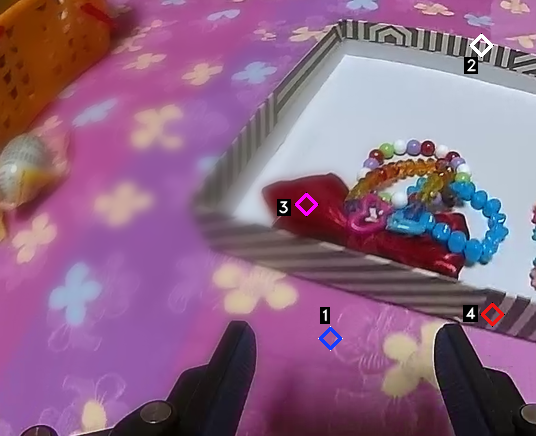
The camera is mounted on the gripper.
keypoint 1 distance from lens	18.8 cm
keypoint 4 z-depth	16.0 cm
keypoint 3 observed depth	20.9 cm
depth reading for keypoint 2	28.1 cm
